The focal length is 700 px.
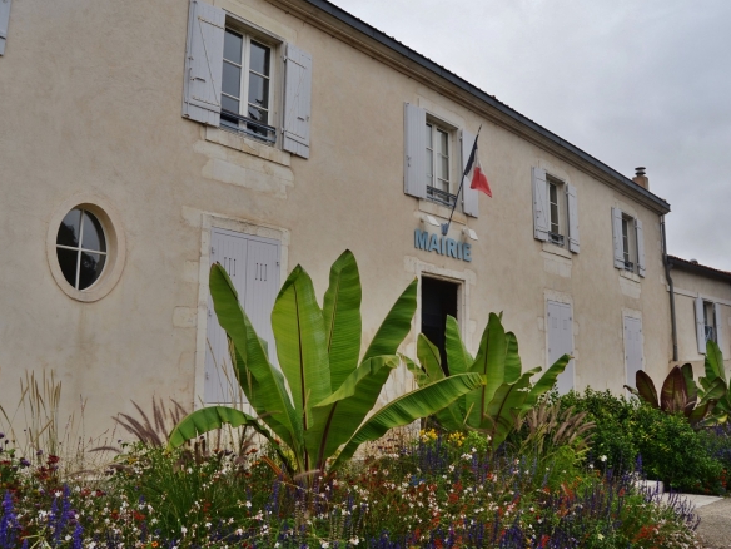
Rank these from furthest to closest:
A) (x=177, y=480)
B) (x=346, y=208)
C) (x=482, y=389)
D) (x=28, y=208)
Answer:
(x=346, y=208)
(x=482, y=389)
(x=28, y=208)
(x=177, y=480)

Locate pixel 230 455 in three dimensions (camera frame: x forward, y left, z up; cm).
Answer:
(448, 86, -116)

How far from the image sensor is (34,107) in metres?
5.62

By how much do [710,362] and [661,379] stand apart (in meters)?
3.00

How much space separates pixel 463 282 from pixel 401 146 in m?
2.11

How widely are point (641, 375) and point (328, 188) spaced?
5214 millimetres

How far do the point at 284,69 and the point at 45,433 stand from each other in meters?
4.44

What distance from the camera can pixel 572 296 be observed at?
40.4 ft

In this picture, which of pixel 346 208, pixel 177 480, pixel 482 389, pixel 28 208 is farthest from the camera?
pixel 346 208

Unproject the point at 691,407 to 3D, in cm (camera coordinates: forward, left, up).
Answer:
(917, -427, -175)

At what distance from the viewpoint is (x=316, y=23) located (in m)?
8.11

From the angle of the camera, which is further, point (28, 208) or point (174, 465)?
point (28, 208)

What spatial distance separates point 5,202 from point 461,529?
13.5ft

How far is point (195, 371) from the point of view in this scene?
6.43 metres

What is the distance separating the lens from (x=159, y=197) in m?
6.38

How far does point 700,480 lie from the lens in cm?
752

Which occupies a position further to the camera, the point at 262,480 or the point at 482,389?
the point at 482,389

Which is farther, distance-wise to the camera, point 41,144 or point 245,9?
point 245,9

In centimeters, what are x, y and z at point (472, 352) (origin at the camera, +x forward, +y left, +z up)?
(954, -146, -107)

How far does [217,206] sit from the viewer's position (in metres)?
6.79

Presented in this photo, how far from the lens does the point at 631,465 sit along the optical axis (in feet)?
21.5

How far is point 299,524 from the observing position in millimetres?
3665

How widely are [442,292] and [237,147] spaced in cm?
395
